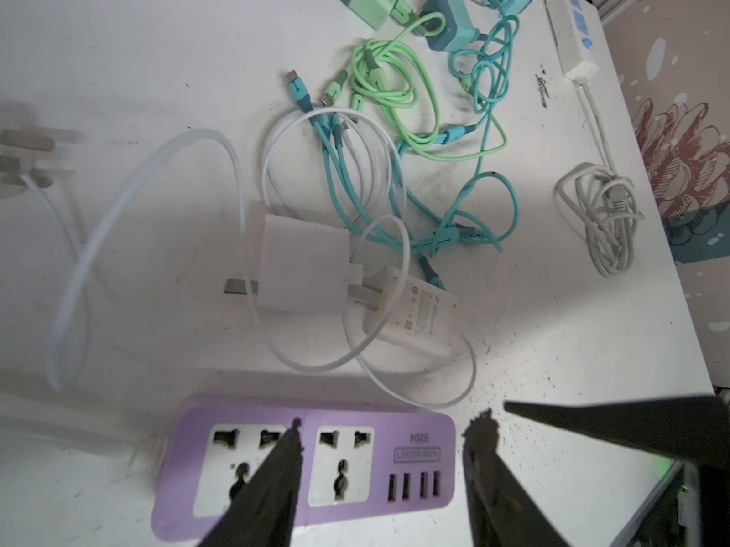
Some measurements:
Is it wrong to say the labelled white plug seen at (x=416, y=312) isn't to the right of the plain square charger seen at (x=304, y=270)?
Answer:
yes
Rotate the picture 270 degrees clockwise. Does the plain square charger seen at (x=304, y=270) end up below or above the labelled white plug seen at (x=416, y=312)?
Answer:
below
